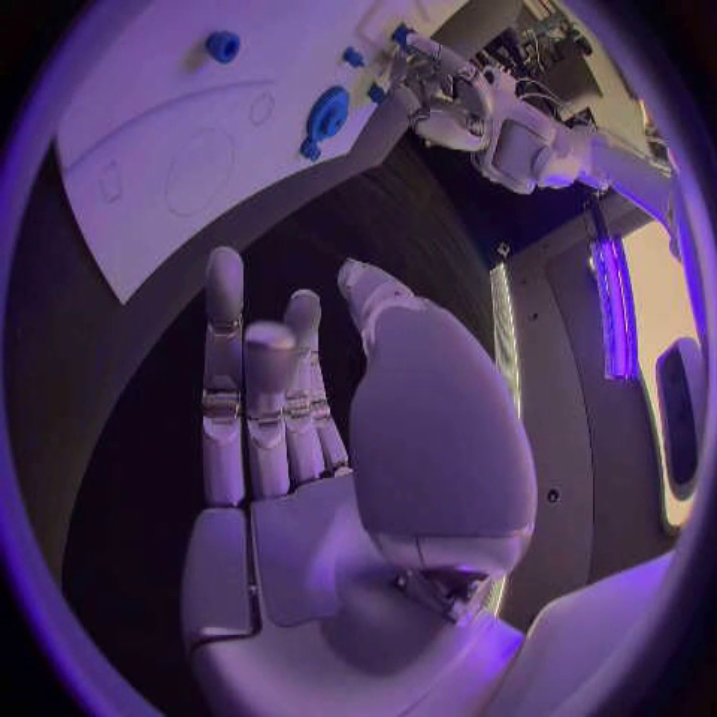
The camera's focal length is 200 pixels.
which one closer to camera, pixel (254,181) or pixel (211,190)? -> pixel (211,190)
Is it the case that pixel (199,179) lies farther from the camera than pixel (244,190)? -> no
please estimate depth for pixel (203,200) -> approximately 12.6 centimeters
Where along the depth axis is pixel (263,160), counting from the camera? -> approximately 15.7 centimeters
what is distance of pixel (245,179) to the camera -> approximately 15.7 centimeters
